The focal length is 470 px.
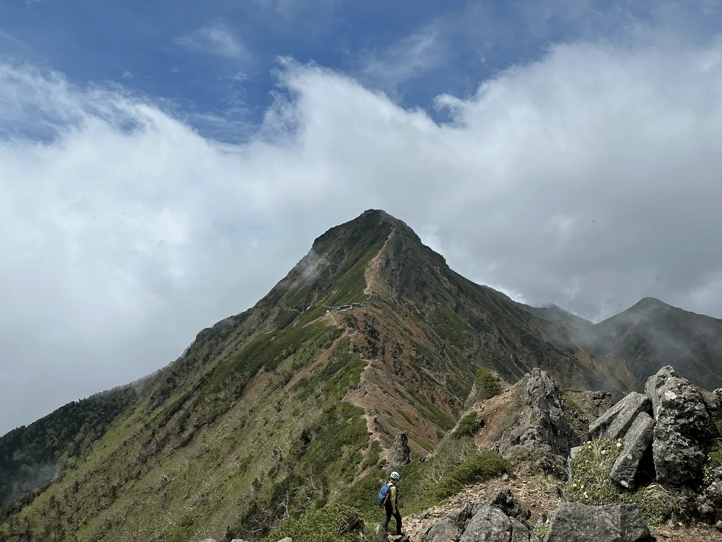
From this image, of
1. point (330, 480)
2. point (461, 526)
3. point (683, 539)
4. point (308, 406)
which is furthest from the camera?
point (308, 406)

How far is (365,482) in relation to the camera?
3638 centimetres

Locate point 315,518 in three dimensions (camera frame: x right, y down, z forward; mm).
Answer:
(-1519, 8279, 15555)

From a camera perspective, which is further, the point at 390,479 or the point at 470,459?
the point at 470,459

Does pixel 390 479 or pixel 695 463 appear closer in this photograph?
pixel 695 463

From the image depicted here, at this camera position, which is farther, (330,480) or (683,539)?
(330,480)

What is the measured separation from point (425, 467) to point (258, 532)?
2726 centimetres

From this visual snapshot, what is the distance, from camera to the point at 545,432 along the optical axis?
30.9 m

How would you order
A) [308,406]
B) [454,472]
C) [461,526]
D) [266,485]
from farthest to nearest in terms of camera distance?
1. [308,406]
2. [266,485]
3. [454,472]
4. [461,526]

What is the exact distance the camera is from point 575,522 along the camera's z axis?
11.3 metres

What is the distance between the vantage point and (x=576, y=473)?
15141 mm

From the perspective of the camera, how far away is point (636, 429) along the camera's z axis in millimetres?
13961

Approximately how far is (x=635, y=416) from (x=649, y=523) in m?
3.46

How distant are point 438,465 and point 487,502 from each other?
14142 mm

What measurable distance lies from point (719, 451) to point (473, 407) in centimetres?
3167

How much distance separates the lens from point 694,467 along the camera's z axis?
12.4 meters

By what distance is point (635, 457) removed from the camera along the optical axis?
13531 mm

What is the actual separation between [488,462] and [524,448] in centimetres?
276

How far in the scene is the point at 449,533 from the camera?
48.1 feet

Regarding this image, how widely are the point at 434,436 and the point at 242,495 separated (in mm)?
26881

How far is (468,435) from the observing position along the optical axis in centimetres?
3844

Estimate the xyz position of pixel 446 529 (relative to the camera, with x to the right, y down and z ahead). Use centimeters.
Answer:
(273, 826, 1491)

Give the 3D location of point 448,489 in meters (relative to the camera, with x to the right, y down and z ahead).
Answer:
(4.13, 10.31, 21.94)
